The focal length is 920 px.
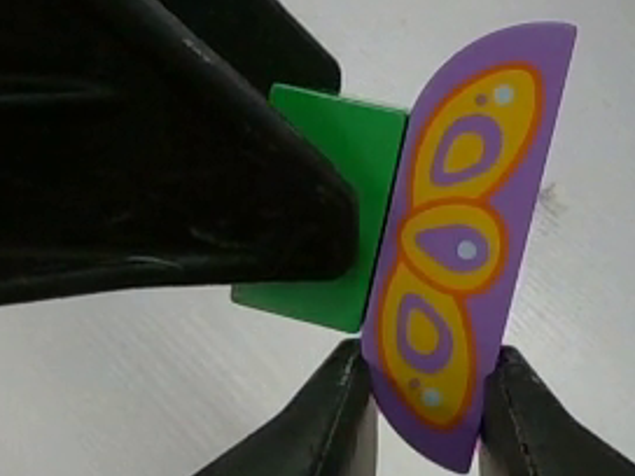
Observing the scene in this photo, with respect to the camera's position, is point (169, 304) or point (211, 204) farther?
point (169, 304)

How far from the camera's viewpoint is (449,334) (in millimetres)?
124

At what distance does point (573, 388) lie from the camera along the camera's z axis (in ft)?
1.19

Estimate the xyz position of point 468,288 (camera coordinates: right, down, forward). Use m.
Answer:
(0.020, 0.007, 0.122)

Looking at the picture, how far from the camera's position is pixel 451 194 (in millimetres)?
121

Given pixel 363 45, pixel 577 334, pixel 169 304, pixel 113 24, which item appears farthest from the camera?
pixel 363 45

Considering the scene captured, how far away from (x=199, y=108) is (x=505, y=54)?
4.0 cm

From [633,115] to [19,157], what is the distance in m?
0.34

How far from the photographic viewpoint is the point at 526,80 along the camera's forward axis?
117mm

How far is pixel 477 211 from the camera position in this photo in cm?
12.1

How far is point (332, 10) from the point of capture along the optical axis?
43.6 cm

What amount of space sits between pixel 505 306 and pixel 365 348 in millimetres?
20

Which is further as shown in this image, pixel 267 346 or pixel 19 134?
pixel 267 346

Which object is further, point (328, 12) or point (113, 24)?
point (328, 12)

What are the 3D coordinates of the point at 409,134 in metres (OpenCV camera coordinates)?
(0.012, -0.014, 0.122)

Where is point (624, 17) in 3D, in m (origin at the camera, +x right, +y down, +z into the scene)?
(0.143, -0.103, 0.415)

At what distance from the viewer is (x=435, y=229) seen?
0.401 feet

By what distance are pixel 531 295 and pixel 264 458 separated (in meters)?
0.30

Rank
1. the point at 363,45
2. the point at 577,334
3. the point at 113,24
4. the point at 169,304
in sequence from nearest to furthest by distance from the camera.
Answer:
the point at 113,24 < the point at 577,334 < the point at 169,304 < the point at 363,45

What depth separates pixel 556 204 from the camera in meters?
0.39

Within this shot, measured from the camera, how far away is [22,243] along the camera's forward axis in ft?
0.37
